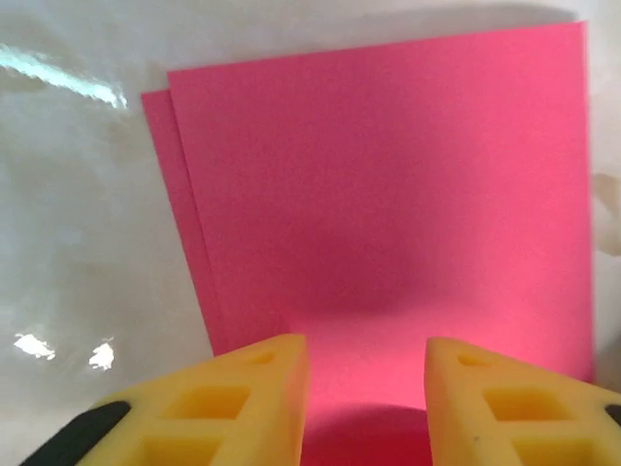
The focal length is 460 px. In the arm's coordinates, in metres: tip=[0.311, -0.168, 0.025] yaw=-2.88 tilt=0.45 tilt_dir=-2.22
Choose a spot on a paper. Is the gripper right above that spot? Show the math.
Paper: pixel (390, 193)
Going straight down, the gripper lands at: (349, 331)
Gap right in the image ≈ 0.010 m
Gap up in the image ≈ 0.032 m
Image right, in the arm's axes = (cos(yaw), sin(yaw)) = (cos(-2.88), sin(-2.88)) = (-0.966, -0.259)
Image up, in the arm's axes = (-sin(yaw), cos(yaw)) = (0.259, -0.966)
Move = gap right × image right + gap up × image up = 0.010 × (-0.966, -0.259) + 0.032 × (0.259, -0.966) = (-0.001, -0.034) m
Goal = tip + move = (0.311, -0.168) + (-0.001, -0.034) = (0.310, -0.202) m
Length of the move = √((-0.001)² + (-0.034)²) = 0.034 m
Lined up (within 0.02 m)? 0.034 ≥ 0.02, so no
